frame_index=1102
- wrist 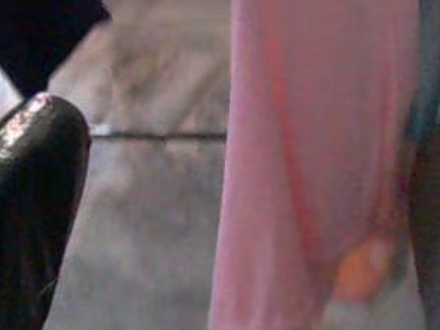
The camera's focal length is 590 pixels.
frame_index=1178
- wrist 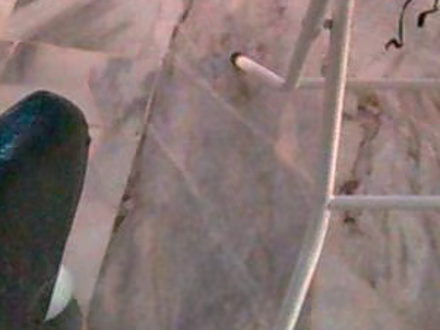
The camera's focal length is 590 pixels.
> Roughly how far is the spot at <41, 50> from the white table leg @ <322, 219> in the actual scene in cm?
The real-world distance between the spot at <41, 50> and the white table leg @ <322, 219> is approximately 71.1 cm.
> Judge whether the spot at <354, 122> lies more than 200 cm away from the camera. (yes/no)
No.
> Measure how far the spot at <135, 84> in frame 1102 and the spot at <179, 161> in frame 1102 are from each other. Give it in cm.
The segment joining the spot at <135, 84> in frame 1102 and the spot at <179, 161> in frame 1102 has a length of 25.3 cm.
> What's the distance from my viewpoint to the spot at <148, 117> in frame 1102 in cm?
The estimated depth of the spot at <148, 117> in frame 1102 from the camera is 117.4 cm.
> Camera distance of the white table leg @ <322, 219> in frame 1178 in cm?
The depth of the white table leg @ <322, 219> in frame 1178 is 80.4 cm.
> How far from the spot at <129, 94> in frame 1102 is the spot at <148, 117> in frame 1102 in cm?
In the real scene, the spot at <148, 117> in frame 1102 and the spot at <129, 94> in frame 1102 are separated by 8.8 cm, point to point.
